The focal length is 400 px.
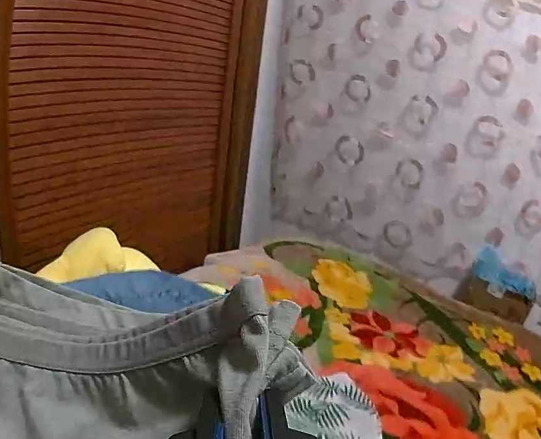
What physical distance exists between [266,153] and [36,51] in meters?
1.660

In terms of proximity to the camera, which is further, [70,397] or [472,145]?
[472,145]

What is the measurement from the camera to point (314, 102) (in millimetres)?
2044

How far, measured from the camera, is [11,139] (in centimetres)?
65.0

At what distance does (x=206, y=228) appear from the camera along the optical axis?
128.3cm

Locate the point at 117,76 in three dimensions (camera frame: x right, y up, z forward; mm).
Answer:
(-325, 333, 836)

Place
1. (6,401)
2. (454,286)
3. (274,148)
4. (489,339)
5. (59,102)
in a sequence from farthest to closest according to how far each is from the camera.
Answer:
(274,148)
(454,286)
(489,339)
(59,102)
(6,401)

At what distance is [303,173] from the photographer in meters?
2.157

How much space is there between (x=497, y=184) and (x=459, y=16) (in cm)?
78.1

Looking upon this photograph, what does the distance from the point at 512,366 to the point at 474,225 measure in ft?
2.973

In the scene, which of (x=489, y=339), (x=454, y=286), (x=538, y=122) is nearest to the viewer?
(x=489, y=339)

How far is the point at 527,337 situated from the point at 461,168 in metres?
0.862

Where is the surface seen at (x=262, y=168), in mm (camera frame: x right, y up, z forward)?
(-42, 281, 2267)

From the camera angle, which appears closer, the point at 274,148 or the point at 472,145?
the point at 472,145

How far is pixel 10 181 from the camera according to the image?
0.666 meters

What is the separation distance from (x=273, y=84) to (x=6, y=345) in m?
2.149

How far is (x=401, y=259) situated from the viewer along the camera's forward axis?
1.944m

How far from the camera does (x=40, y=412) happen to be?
0.151 meters

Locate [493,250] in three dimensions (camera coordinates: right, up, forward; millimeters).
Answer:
(1023, -94, 1693)

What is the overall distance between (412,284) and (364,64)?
112.3 cm

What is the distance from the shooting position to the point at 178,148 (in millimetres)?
1073

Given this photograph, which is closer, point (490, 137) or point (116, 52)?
point (116, 52)

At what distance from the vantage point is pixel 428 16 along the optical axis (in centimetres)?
163.6
